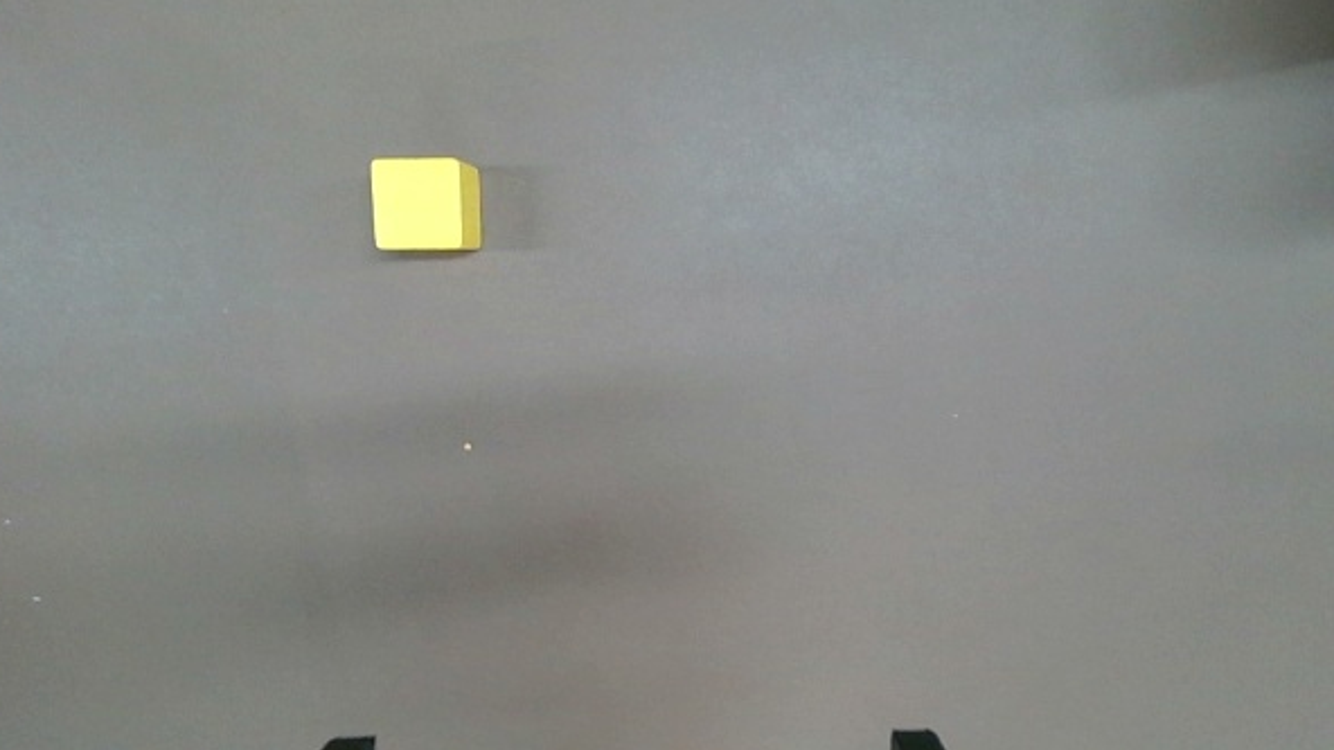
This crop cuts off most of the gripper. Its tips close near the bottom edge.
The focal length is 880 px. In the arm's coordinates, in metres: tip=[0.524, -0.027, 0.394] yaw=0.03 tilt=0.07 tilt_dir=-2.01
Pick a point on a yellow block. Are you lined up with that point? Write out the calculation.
Yellow block: pixel (424, 197)
Spot straight below the gripper: (688, 414)
Offset right in the image: about -0.144 m
Offset up in the image: about 0.133 m
Image right, in the arm's axes = (cos(yaw), sin(yaw)) = (cos(0.03), sin(0.03)) = (1.000, 0.030)
Image up, in the arm's axes = (-sin(yaw), cos(yaw)) = (-0.030, 1.000)
Move = offset right * image right + offset up * image up = -0.144 * (1.000, 0.030) + 0.133 * (-0.030, 1.000) = (-0.148, 0.129) m
Goal = tip + move = (0.524, -0.027) + (-0.148, 0.129) = (0.376, 0.102) m
Distance to move = sqrt((-0.148)^2 + 0.129^2) = 0.196 m
Lined up (within 0.02 m)? 0.196 >= 0.02, so no
